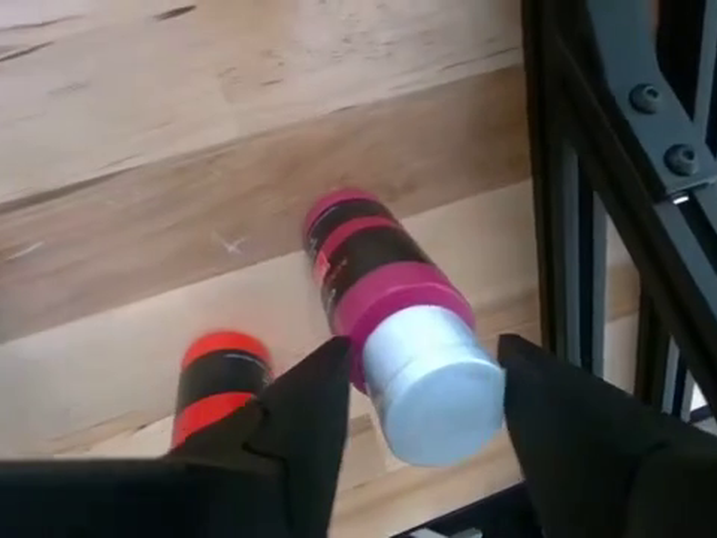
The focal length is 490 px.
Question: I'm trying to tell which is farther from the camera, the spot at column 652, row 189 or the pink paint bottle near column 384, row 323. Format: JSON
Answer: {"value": "spot at column 652, row 189"}

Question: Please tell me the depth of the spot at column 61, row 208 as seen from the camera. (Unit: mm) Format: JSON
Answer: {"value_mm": 158}

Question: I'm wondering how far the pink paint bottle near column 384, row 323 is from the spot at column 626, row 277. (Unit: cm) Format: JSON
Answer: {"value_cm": 16.8}

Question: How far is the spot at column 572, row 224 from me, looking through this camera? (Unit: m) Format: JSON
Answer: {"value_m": 0.181}

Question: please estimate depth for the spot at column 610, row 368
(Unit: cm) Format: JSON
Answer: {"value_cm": 24.7}

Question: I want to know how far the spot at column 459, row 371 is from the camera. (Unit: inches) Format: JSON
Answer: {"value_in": 3.6}

